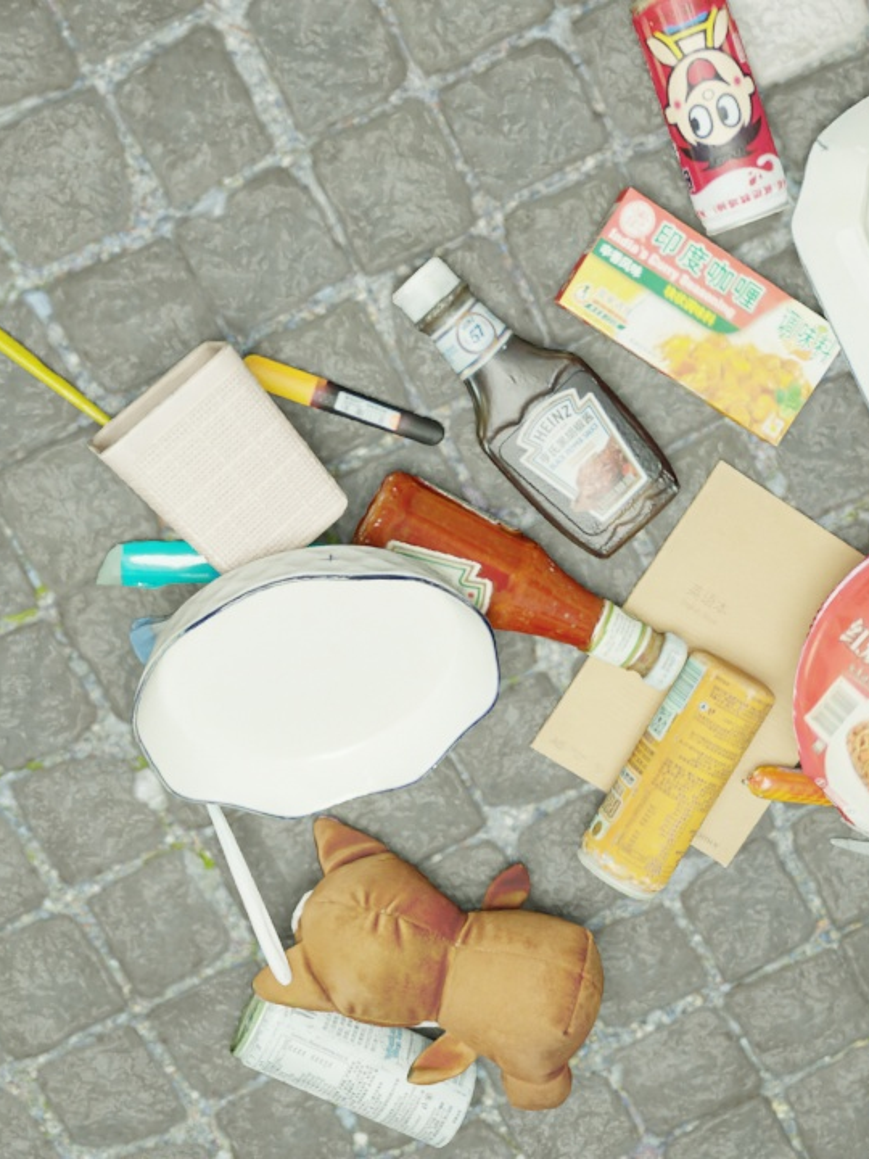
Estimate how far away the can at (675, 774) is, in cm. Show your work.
Edges: (737, 668), (607, 885)
True span ≈ 15.1 cm
Apparent span = √((737 − 607)² + (885 − 668)²) = 253 px
Focal length ≈ 1480 px
Distance = focal length × true span ÷ apparent span = 1480 × 15.1 ÷ 253 = 88.3 cm
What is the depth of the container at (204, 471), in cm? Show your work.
Edges: (164, 373), (304, 546)
True span ≈ 12.3 cm
Apparent span = √((304 − 164)² + (546 − 373)²) = 223 px
Distance = focal length × true span ÷ apparent span = 1480 × 12.3 ÷ 223 = 81.6 cm
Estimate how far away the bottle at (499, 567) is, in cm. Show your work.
Edges: (372, 497), (673, 682)
True span ≈ 20.7 cm
Apparent span = √((673 − 372)² + (682 − 497)²) = 353 px
Distance = focal length × true span ÷ apparent span = 1480 × 20.7 ÷ 353 = 86.8 cm
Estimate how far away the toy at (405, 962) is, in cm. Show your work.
Edges: (303, 911), (596, 1022)
True span ≈ 18.8 cm
Apparent span = √((596 − 303)² + (1022 − 911)²) = 313 px
Distance = focal length × true span ÷ apparent span = 1480 × 18.8 ÷ 313 = 88.9 cm
